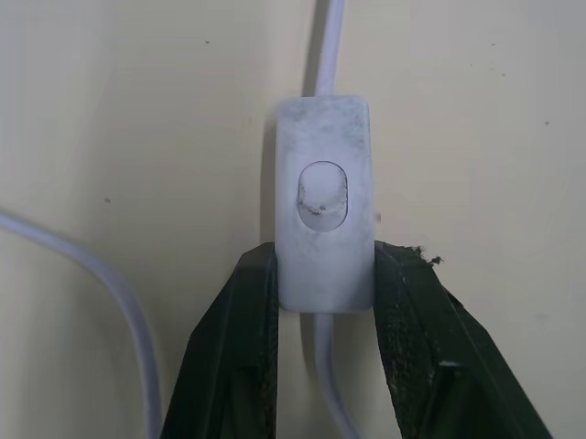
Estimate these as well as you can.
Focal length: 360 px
What's the z-distance of the surface at x=410, y=320 from the camera in m? Answer: The surface at x=410, y=320 sits about 0.067m away.
Guess how far the switch at x=324, y=229 is from the lens. (Unit: m) Answer: It's roughly 0.086m from the lens.
Checking: how far is the surface at x=255, y=128 from my camera right now in m? Answer: It's roughly 0.110m from the lens.
